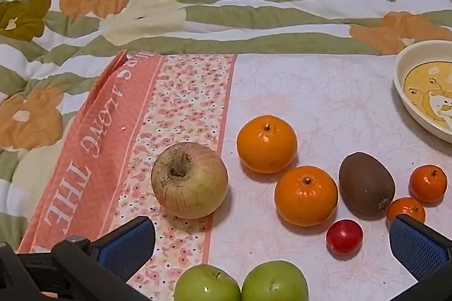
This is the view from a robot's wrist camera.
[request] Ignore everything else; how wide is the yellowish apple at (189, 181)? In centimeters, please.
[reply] About 7.0 centimeters across.
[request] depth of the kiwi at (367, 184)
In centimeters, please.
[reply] The kiwi at (367, 184) sits about 33.2 centimeters away.
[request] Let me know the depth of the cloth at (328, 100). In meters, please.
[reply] 0.455 meters from the camera.
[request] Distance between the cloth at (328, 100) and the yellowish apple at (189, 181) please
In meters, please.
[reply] Approximately 0.218 meters.
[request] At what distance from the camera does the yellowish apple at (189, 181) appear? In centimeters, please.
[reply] The depth is 31.4 centimeters.
